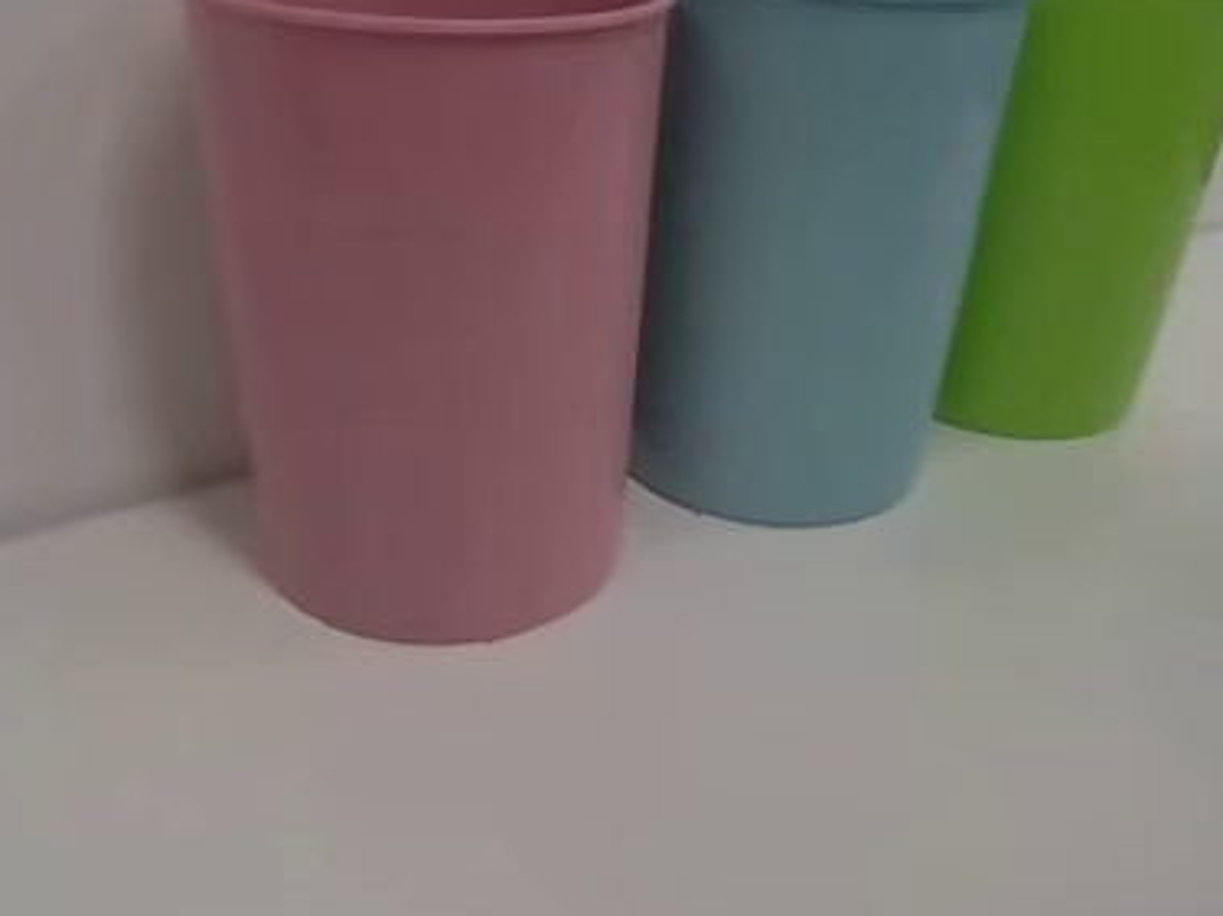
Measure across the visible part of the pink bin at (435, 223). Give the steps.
Real span: about 14.2 cm
Edges: (226, 286), (640, 286)
Span in pixels = 640 - 226 = 414 px
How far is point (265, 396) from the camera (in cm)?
44.8
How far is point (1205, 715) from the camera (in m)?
0.474
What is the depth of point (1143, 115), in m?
0.564
